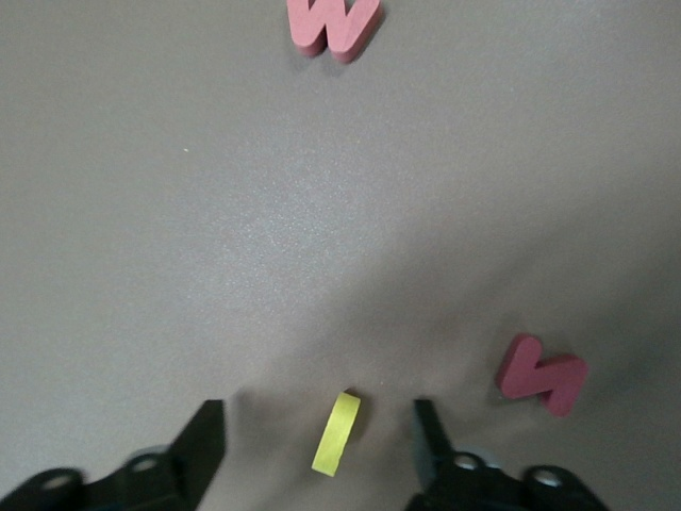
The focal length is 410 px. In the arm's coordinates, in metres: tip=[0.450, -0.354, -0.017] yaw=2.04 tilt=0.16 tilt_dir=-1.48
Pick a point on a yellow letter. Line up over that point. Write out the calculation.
Yellow letter: pixel (336, 434)
Going straight down, the gripper lands at: (318, 416)
Error right in the picture ≈ 0.012 m
Error up in the picture ≈ 0.003 m
Picture right, in the arm's axes = (cos(yaw), sin(yaw)) = (cos(2.04), sin(2.04)) = (-0.452, 0.892)
Picture up, in the arm's axes = (-sin(yaw), cos(yaw)) = (-0.892, -0.452)
Move = error right × picture right + error up × picture up = 0.012 × (-0.452, 0.892) + 0.003 × (-0.892, -0.452) = (-0.008, 0.009) m
New position = tip + move = (0.450, -0.354) + (-0.008, 0.009) = (0.442, -0.345) m
Length of the move = √((-0.008)² + 0.009²) = 0.012 m
Lined up to begin with (within 0.02 m)? 0.012 < 0.02, so yes
